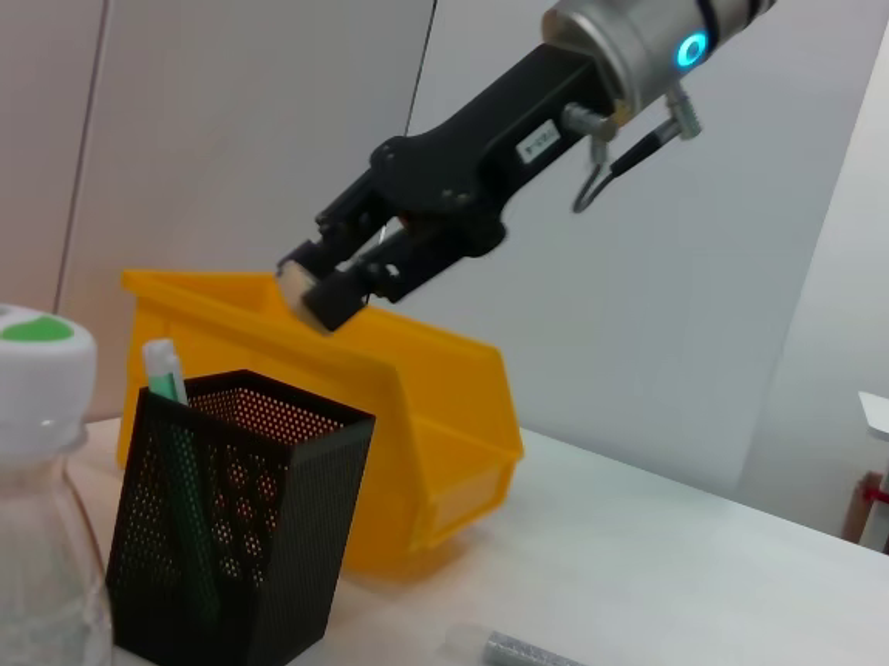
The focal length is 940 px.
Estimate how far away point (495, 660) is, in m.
0.463
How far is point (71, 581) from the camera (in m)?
0.170
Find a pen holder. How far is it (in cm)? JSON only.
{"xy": [241, 479], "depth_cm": 36.6}
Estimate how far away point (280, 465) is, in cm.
36.0
